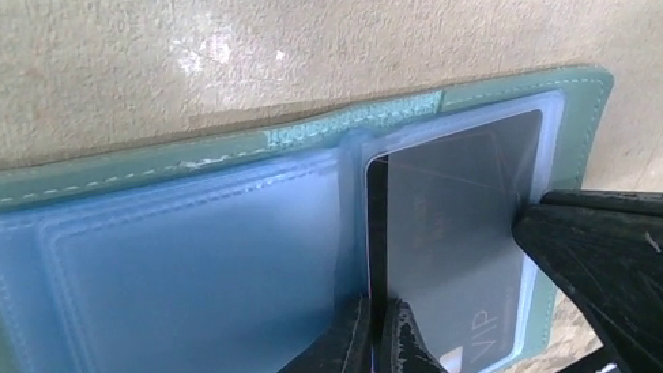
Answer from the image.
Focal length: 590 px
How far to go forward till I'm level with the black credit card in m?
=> 0.017 m
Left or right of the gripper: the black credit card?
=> right
